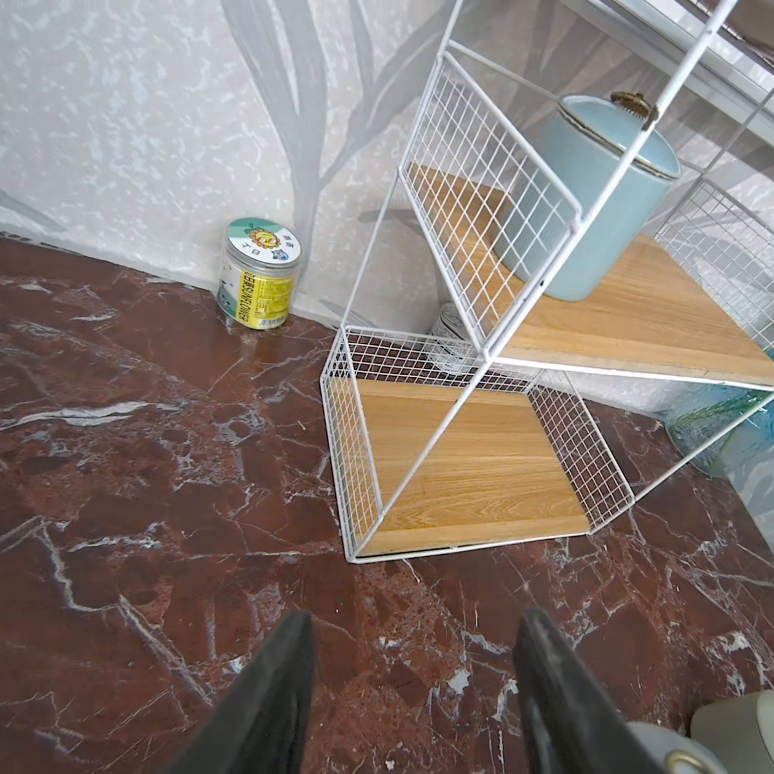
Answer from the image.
[request] Is the gripper to the left of the small blue canister at (582, 138) in the image?
[reply] yes
[request] Going 40 cm along the direction the fingers point: short of the small blue canister at (582, 138) still?
[reply] no
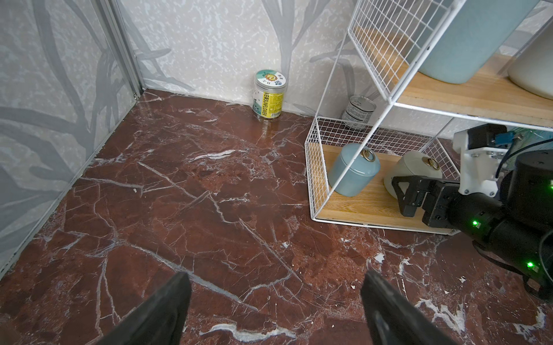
[request] Is the gripper to the left of the metal can at (269, 86) in the image?
[reply] no
[request] Going 18 cm along the direction the fingers point: short of the metal can at (269, 86) still?
[reply] yes
